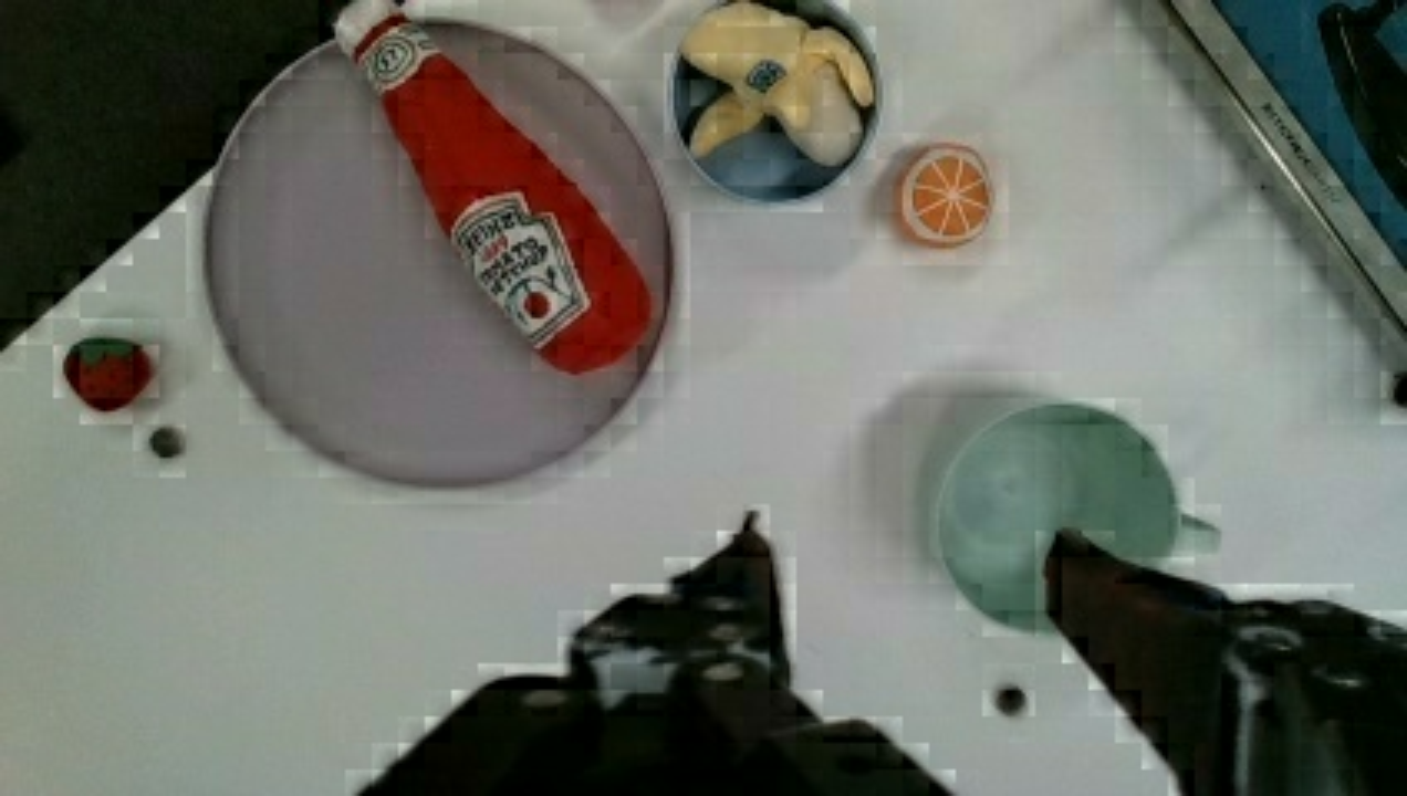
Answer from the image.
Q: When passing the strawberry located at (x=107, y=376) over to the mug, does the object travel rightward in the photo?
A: yes
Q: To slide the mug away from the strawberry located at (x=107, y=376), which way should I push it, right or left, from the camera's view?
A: right
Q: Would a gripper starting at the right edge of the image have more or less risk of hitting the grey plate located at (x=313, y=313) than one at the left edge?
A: less
